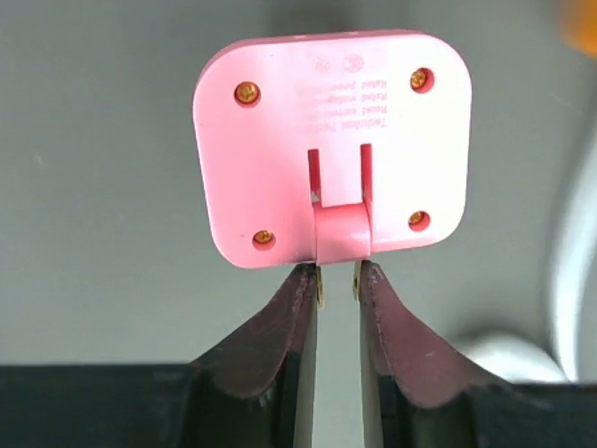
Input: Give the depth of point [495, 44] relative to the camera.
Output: 16.3 centimetres
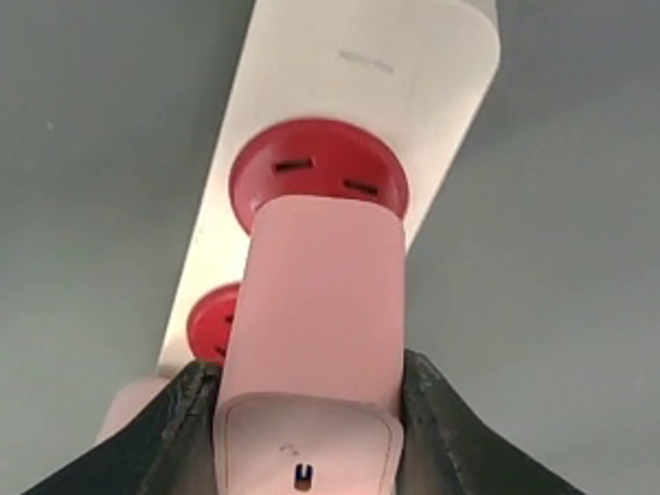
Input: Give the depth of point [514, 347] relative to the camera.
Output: 24.0 centimetres
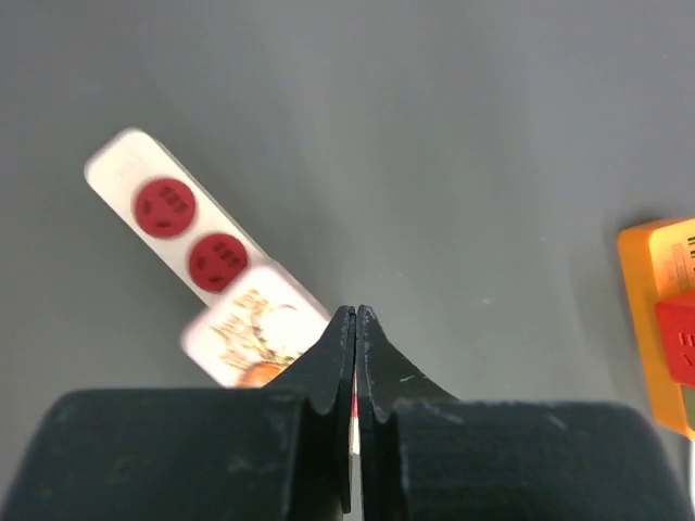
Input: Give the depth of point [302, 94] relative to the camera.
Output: 28.4 centimetres
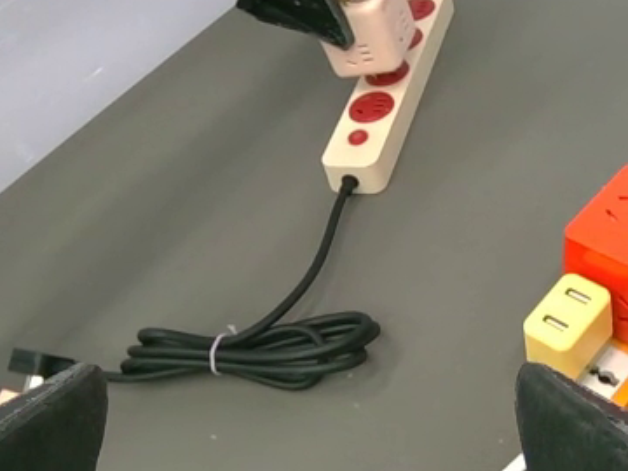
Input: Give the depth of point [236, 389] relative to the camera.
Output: 43.5 centimetres
